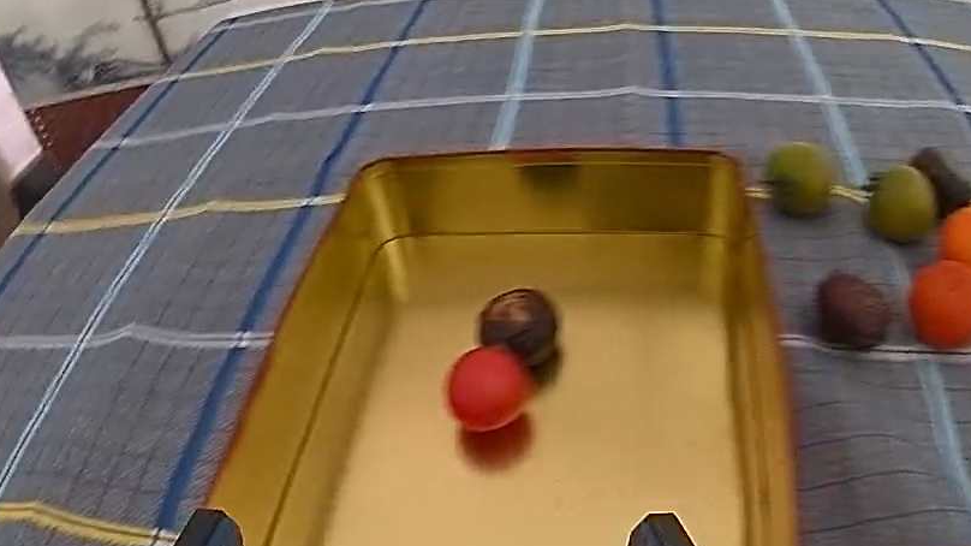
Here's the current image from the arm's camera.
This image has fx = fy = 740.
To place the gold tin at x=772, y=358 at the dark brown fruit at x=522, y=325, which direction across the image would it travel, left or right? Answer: left
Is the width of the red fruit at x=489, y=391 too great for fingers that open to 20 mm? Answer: yes
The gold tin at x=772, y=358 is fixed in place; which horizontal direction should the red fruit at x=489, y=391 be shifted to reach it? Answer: right
